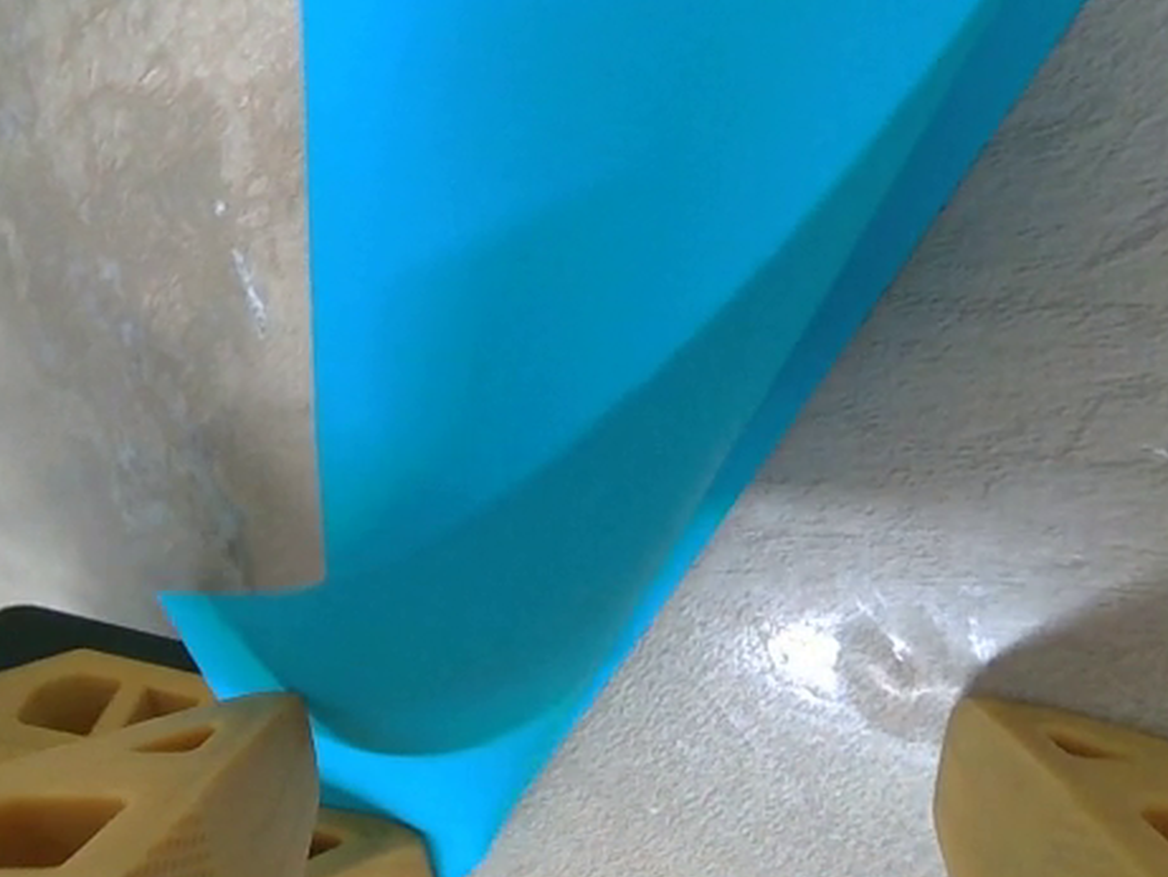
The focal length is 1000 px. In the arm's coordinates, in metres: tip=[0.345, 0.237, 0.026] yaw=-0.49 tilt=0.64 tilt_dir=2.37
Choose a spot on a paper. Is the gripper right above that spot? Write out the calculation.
Paper: pixel (647, 105)
Going straight down, the gripper lands at: (722, 659)
Offset right in the picture ~ -0.006 m
Offset up in the picture ~ 0.056 m
Picture right, in the arm's axes = (cos(yaw), sin(yaw)) = (cos(-0.49), sin(-0.49)) = (0.882, -0.471)
Picture up, in the arm's axes = (-sin(yaw), cos(yaw)) = (0.471, 0.882)
Move = offset right * picture right + offset up * picture up = -0.006 * (0.882, -0.471) + 0.056 * (0.471, 0.882) = (0.021, 0.052) m
Target = tip + move = (0.345, 0.237) + (0.021, 0.052) = (0.366, 0.289) m
Distance to move = sqrt(0.021**2 + 0.052**2) = 0.056 m
Lined up (within 0.02 m)? 0.056 >= 0.02, so no
